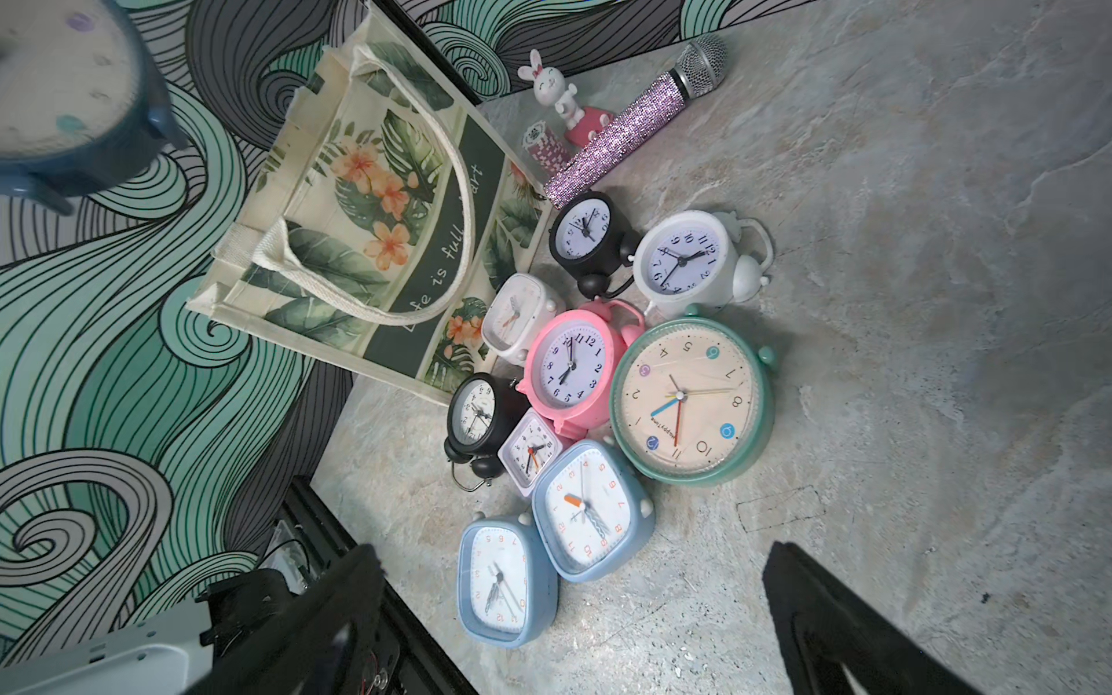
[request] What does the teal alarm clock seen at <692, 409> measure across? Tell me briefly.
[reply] 0.13 metres
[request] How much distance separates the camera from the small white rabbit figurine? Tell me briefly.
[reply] Close to 0.50 metres.
